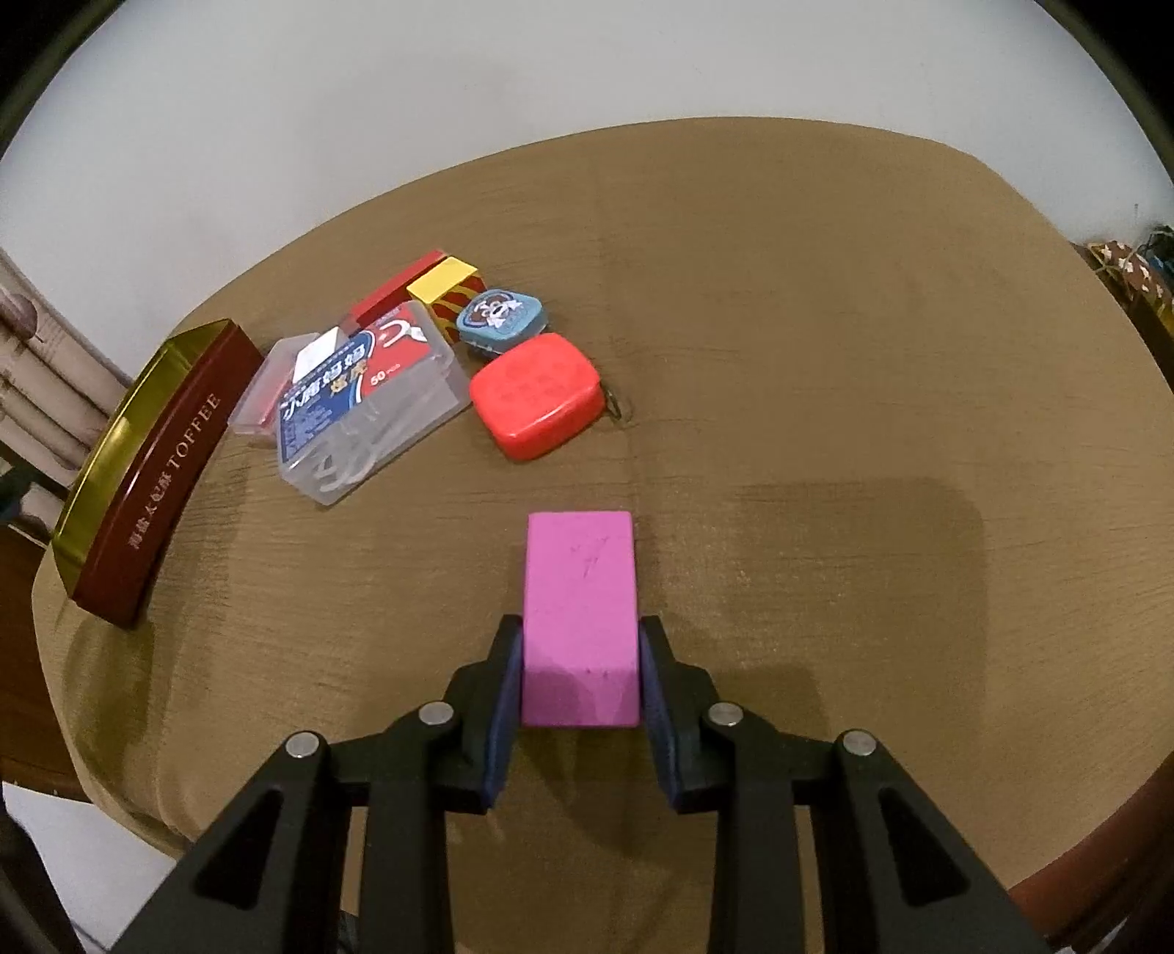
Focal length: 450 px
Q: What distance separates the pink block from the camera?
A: 11.1 centimeters.
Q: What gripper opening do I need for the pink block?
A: 2.9 centimeters.
